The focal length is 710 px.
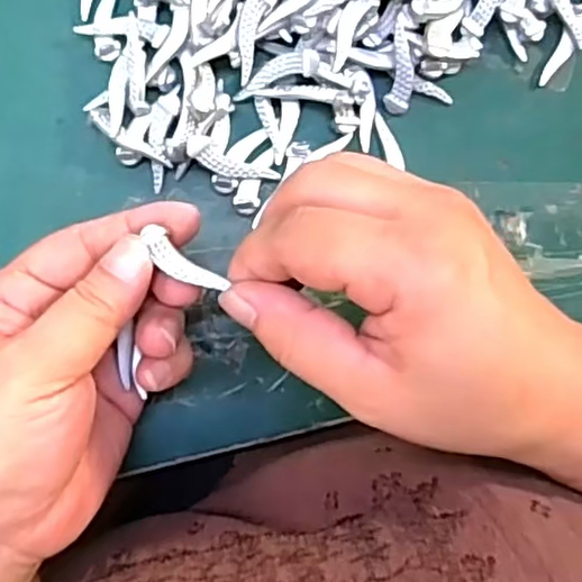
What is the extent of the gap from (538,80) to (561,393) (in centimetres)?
15.8

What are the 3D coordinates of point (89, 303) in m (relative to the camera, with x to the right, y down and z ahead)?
(-0.063, 0.003, 0.222)

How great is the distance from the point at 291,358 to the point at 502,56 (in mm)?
178

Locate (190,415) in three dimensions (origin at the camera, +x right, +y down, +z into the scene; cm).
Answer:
(-4.0, 4.7, 28.2)

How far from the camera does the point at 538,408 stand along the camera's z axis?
203 millimetres

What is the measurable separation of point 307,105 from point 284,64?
0.022 metres

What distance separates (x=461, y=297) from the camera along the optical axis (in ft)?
0.620

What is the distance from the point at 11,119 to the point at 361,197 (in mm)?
161

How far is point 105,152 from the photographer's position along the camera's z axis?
0.933ft

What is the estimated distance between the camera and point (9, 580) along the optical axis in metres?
0.225

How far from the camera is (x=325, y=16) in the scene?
10.98 inches

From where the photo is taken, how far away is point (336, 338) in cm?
21.2

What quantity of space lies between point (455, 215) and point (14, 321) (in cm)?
13.9

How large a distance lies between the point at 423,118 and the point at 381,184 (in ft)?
0.333

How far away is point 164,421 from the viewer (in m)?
0.281

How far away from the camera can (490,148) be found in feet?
0.992

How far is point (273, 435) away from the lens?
0.285m

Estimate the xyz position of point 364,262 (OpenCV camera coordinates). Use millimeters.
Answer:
(20, -9, 193)
